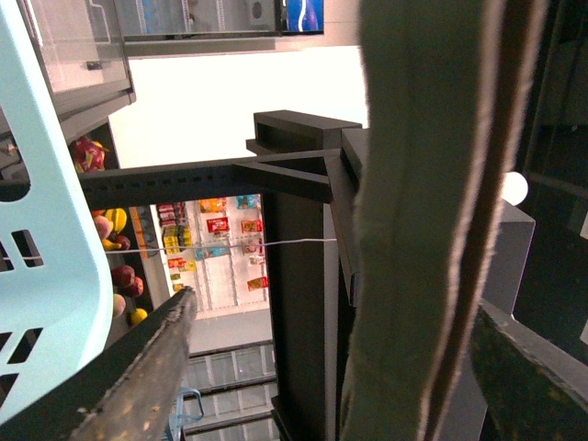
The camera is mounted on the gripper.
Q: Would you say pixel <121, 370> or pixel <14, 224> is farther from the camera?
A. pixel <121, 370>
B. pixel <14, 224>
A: B
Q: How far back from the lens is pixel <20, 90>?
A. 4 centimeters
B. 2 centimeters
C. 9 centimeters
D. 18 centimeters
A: D
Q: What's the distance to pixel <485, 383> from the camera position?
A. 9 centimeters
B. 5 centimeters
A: A
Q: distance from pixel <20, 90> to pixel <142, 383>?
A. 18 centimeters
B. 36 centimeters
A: A
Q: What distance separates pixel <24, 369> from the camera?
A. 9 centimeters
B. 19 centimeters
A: B
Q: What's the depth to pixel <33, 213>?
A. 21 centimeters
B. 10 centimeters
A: A
